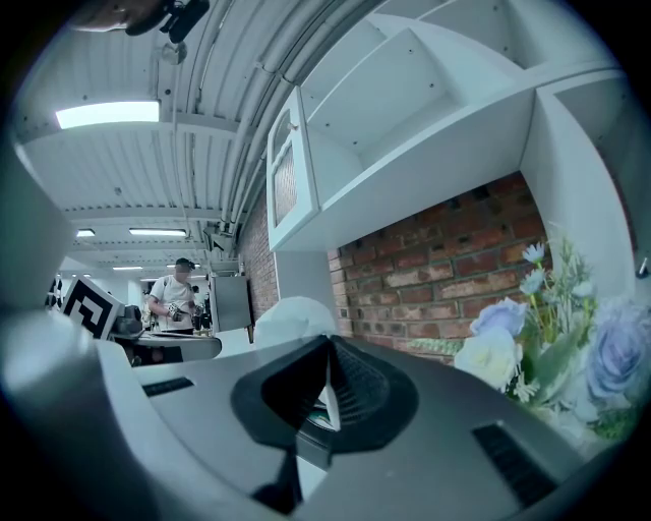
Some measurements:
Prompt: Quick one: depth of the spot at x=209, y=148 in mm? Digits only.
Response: 1294

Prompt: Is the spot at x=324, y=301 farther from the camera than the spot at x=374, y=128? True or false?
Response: true

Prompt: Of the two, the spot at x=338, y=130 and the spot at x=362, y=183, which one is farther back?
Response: spot at x=338, y=130

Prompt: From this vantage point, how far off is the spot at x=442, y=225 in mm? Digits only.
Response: 372

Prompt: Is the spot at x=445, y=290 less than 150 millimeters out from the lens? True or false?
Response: false

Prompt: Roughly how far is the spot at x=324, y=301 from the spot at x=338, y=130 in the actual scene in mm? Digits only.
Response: 611

